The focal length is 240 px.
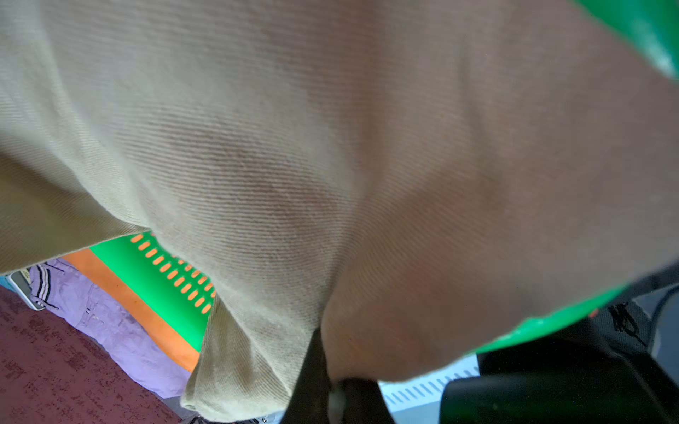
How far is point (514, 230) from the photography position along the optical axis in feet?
0.229

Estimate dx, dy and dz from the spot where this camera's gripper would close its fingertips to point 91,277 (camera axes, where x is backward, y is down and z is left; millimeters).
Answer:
(-275, 48, 382)

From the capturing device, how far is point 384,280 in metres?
0.075

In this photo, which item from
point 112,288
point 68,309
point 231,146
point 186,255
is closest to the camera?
point 231,146

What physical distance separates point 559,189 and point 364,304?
0.205 feet

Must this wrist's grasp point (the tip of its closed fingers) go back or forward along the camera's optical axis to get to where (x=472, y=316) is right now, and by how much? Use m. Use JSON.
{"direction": "back", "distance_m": 0.021}

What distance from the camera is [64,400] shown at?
1.937ft

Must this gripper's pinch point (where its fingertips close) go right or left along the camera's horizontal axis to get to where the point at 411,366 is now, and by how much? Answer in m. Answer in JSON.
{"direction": "right", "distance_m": 0.023}

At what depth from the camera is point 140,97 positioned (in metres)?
0.058

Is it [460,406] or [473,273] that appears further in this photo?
[460,406]

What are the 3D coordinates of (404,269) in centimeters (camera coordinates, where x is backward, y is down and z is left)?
(-7.4, 1.7, -2.1)

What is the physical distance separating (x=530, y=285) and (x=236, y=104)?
0.095 metres

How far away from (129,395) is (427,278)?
3.138ft

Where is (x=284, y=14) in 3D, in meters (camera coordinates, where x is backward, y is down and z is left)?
(-0.049, -0.038, 0.011)

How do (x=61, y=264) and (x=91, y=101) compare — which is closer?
(x=91, y=101)

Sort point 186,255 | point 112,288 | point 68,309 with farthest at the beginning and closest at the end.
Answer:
point 68,309 → point 112,288 → point 186,255

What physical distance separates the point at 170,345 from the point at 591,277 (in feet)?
1.615

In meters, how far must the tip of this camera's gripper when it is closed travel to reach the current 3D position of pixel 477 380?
0.060

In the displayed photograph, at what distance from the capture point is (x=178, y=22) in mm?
49

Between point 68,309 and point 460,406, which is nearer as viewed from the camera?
point 460,406

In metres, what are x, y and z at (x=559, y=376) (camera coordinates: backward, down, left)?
(-0.084, 0.055, -0.079)

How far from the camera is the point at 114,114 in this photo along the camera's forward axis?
62 millimetres

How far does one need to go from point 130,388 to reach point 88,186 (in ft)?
2.834

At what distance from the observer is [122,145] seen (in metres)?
0.065

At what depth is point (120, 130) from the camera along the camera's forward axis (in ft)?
0.207

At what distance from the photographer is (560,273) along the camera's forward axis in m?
0.069
